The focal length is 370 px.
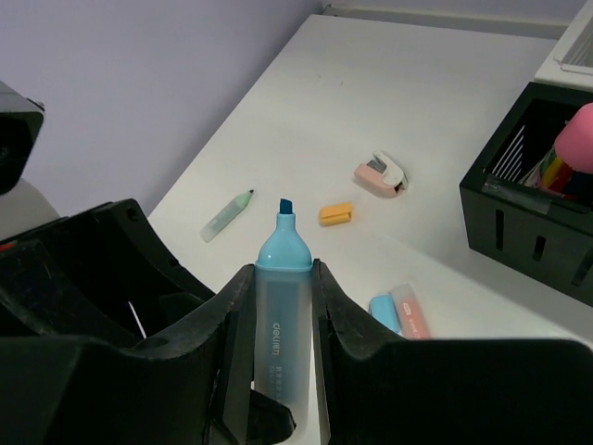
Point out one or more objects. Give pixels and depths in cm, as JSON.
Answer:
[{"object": "black box", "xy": [538, 213], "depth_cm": 24.7}, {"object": "orange cap", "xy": [335, 213], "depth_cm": 45.5}, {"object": "pink marker", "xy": [576, 139], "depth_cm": 24.3}, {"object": "uncapped light blue marker", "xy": [283, 306], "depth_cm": 14.8}, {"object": "pale green marker", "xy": [227, 216], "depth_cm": 54.8}]

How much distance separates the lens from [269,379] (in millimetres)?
149

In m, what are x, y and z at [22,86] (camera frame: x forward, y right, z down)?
(0.472, -0.360, -0.181)

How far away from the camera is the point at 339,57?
0.609 metres

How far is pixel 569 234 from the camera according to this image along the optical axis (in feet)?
0.792

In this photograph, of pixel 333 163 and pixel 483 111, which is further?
pixel 333 163

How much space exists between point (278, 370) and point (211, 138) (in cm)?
57.5

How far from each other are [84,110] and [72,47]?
3.31 inches

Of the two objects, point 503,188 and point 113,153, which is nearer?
point 503,188

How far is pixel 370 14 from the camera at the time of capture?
64.6 cm

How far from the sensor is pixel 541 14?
47.6cm

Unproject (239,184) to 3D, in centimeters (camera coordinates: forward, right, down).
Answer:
(57.6, -9.2, -6.3)

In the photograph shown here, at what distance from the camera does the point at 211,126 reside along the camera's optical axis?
68.6cm

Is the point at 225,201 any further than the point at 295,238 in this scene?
Yes

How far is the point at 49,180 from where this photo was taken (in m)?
0.540

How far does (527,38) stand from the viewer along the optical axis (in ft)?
1.520

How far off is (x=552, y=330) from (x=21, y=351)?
38.7 centimetres

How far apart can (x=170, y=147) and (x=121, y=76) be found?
0.139m
